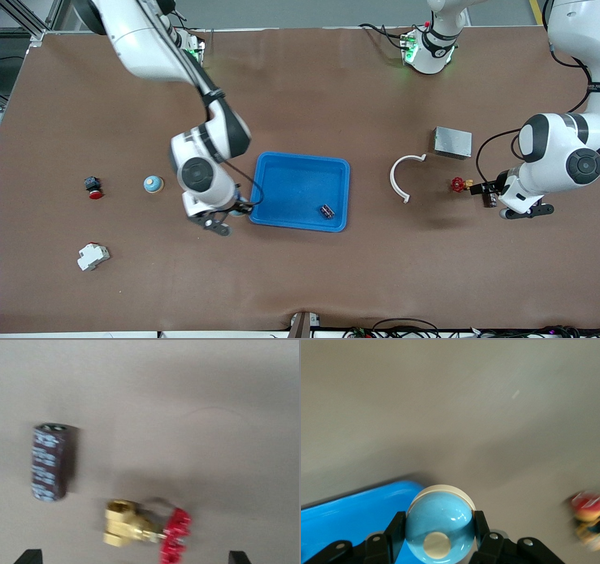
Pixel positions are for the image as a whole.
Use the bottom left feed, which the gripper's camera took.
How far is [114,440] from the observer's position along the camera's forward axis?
10.83 inches

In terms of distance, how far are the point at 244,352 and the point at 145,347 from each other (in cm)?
7.8

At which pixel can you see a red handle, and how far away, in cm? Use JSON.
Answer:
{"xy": [174, 542], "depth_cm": 25.2}

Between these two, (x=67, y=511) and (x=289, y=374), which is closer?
(x=289, y=374)

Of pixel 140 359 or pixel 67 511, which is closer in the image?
pixel 140 359

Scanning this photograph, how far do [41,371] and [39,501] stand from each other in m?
0.121

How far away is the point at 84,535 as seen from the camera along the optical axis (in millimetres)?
306

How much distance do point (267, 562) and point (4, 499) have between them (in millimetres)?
258

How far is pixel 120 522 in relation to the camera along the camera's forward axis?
273mm

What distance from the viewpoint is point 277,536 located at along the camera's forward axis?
0.290m

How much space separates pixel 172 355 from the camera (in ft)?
0.821

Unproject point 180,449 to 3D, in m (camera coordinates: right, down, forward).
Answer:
(0.027, -0.003, 0.273)

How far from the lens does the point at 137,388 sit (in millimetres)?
260

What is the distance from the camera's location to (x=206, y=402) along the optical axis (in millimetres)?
259

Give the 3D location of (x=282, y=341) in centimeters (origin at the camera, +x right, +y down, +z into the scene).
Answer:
(10.3, -8.6, 24.1)

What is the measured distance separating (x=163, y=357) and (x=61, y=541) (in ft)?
0.654

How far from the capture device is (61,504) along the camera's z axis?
0.977ft
